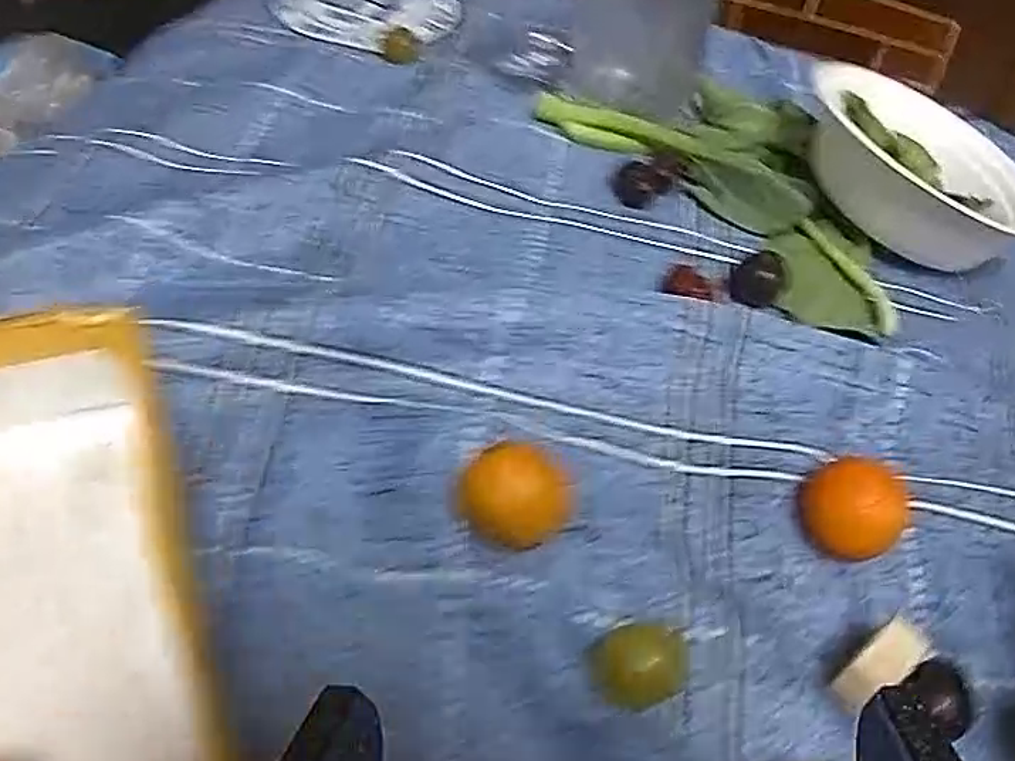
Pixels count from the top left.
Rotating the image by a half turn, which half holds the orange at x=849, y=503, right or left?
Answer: Left
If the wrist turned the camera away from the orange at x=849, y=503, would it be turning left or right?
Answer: Left
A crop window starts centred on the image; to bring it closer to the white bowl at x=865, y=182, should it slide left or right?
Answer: Right
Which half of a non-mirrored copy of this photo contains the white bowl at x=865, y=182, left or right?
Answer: Right
